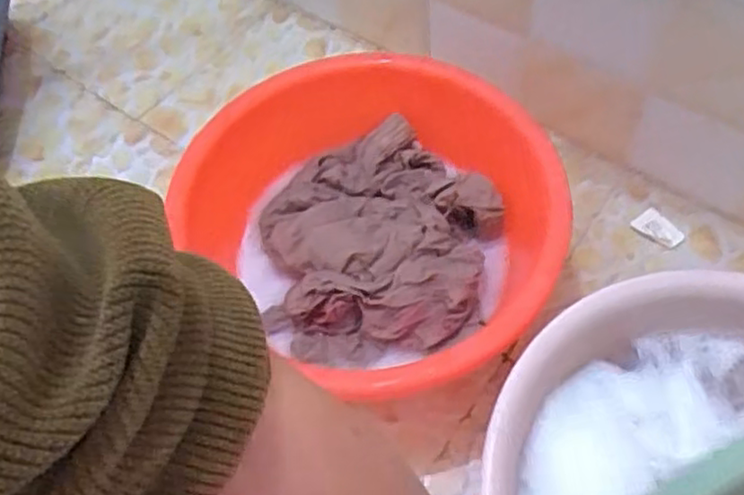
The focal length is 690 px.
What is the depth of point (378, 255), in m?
0.75
